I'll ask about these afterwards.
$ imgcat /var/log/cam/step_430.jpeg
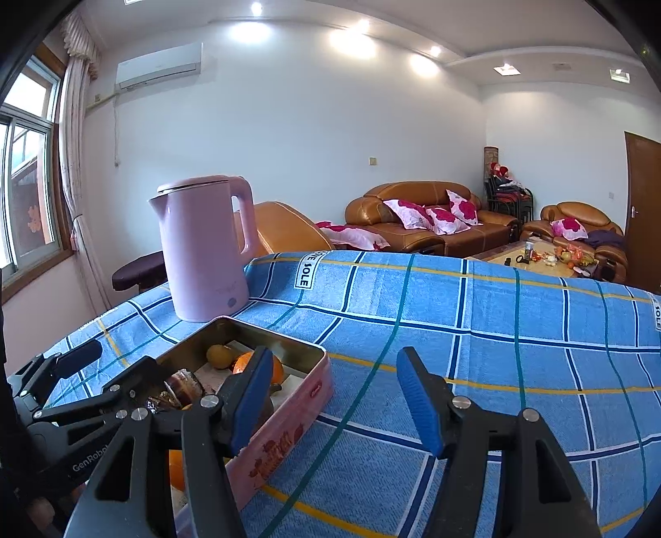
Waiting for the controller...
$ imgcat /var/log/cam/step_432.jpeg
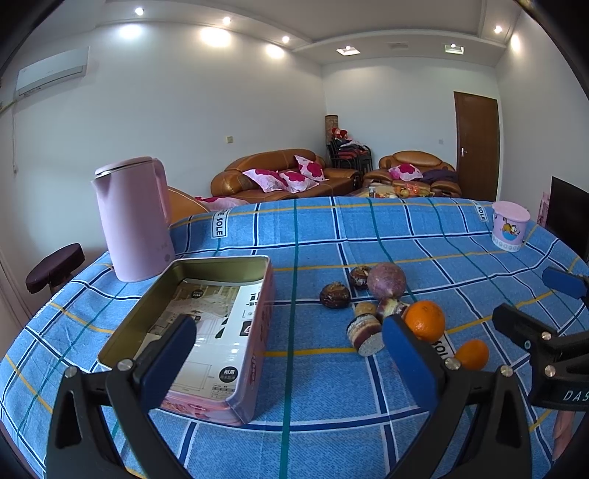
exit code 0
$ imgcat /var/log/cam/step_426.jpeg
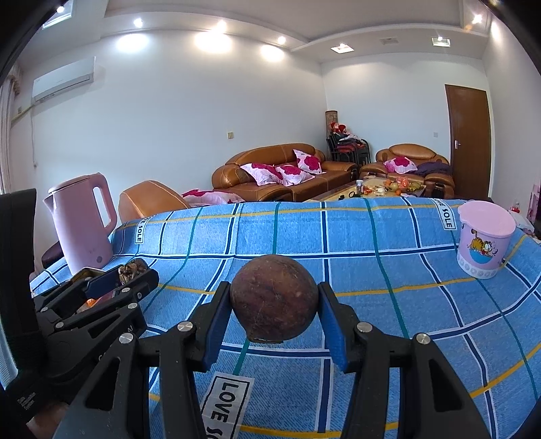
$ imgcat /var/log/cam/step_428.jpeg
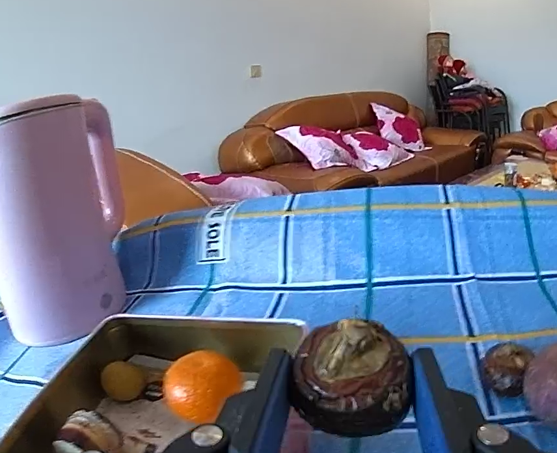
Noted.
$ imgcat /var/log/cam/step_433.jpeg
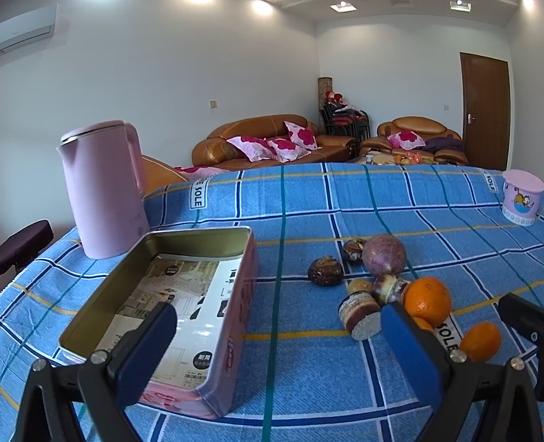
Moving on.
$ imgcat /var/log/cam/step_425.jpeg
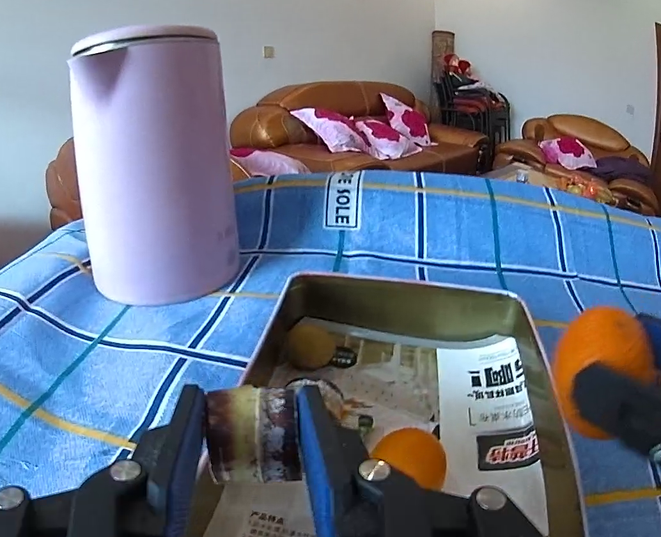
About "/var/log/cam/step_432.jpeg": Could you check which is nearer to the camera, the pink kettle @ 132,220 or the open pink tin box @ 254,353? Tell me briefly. The closer one is the open pink tin box.
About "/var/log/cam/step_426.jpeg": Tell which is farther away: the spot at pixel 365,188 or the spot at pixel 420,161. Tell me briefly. Farther: the spot at pixel 420,161
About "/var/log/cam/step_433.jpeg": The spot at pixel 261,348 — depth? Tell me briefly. Its depth is about 0.18 metres.
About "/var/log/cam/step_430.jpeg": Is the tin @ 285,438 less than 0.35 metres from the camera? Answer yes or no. Yes
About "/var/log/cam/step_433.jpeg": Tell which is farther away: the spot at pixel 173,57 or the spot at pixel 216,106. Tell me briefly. The spot at pixel 216,106 is deeper.
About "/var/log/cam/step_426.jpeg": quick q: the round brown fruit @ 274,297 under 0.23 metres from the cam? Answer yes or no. Yes
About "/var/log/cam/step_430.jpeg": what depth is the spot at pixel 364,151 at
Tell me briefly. It's about 2.37 metres away.
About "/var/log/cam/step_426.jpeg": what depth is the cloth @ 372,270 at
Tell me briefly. 0.25 metres, roughly.
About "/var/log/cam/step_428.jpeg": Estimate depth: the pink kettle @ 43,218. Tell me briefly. Its depth is about 0.30 metres.
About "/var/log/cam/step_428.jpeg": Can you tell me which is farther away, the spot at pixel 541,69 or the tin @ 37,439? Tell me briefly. The spot at pixel 541,69, I'd say.
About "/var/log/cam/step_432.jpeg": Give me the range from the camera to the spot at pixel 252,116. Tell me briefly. 2.61 metres.
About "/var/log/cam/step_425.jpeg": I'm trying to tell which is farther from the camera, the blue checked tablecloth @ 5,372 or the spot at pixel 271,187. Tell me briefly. The spot at pixel 271,187 is the more distant one.
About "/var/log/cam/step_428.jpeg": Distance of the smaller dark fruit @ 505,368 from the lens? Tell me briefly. Roughly 0.19 metres from the viewpoint.
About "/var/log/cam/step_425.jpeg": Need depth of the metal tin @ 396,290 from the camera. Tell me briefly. Depth: 0.24 metres.
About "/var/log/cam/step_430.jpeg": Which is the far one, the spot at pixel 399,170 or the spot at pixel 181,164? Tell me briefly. The spot at pixel 399,170 is the more distant one.
